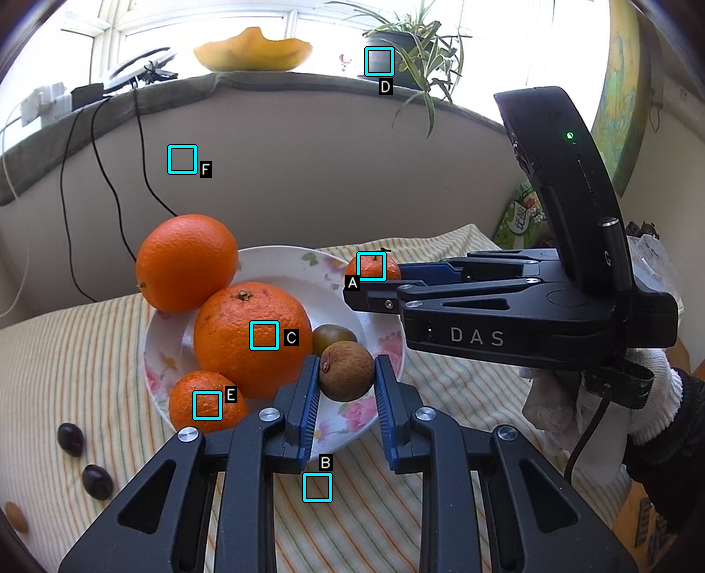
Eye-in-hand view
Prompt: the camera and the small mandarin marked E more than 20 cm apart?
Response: no

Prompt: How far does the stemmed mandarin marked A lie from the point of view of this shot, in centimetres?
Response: 16.3 cm

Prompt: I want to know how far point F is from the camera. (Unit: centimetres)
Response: 27.1 cm

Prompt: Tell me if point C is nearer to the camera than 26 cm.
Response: yes

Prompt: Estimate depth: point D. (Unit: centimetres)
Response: 34.5 cm

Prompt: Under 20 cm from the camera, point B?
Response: yes

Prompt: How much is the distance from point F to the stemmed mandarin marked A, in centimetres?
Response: 29.7 cm

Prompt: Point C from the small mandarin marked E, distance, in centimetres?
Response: 4.6 cm

